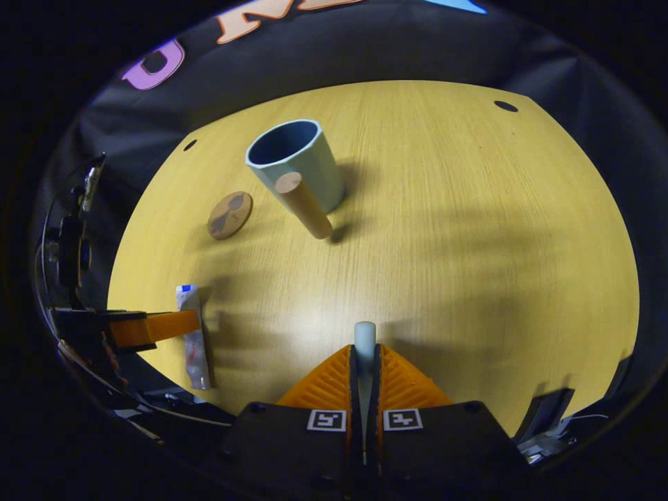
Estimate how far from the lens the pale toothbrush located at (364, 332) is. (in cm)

~12.9 cm

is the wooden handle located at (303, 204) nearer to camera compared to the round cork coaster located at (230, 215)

yep

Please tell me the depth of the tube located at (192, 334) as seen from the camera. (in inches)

~8.4 in

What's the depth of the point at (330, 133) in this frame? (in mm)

~322 mm

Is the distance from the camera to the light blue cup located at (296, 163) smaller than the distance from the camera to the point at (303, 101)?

yep

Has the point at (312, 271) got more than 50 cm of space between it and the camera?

nope

